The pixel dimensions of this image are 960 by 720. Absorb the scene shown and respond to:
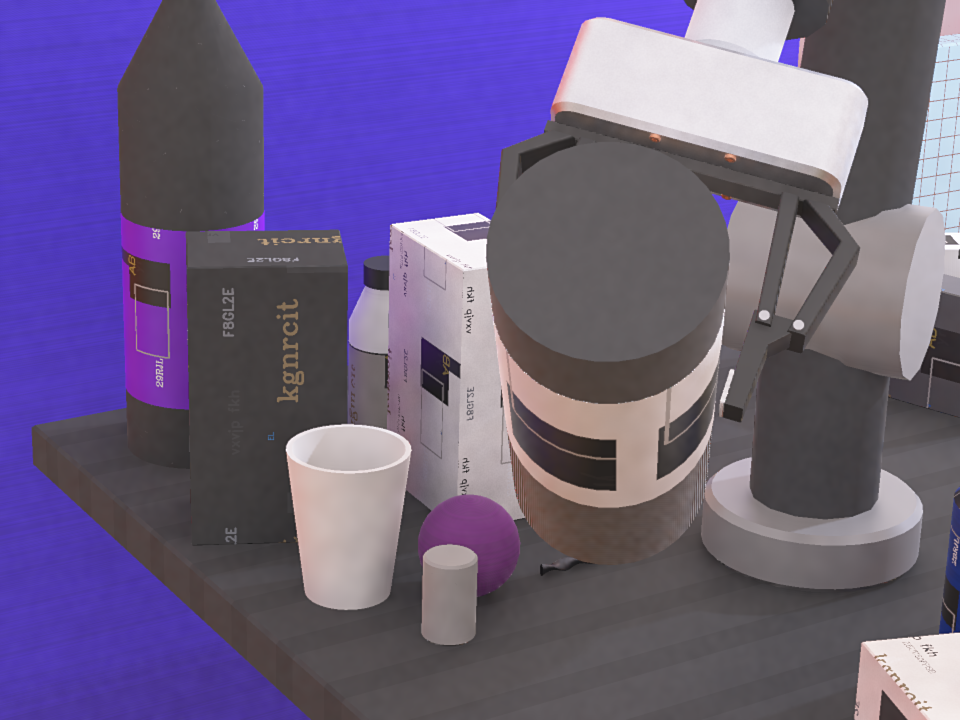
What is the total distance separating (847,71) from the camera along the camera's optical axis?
1238 mm

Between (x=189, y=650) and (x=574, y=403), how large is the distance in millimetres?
967

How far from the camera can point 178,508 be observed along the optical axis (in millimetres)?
1365

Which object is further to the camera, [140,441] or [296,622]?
[140,441]

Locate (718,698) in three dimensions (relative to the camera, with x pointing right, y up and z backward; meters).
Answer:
(0.122, -0.173, -1.165)

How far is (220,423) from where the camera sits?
1292mm

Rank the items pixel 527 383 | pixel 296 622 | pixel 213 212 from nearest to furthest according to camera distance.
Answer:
pixel 527 383 < pixel 296 622 < pixel 213 212

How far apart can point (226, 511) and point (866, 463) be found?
0.366 metres

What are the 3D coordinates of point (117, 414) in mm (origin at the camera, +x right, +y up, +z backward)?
(-239, -36, -1501)

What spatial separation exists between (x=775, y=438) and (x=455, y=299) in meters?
0.198

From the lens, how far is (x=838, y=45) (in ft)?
4.070

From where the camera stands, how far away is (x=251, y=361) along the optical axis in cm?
128.1

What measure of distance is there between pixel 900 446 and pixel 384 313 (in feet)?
1.161

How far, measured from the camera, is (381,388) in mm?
1415

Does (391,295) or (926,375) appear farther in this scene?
(926,375)

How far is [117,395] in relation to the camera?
64.90 inches

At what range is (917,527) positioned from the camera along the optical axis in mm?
1302
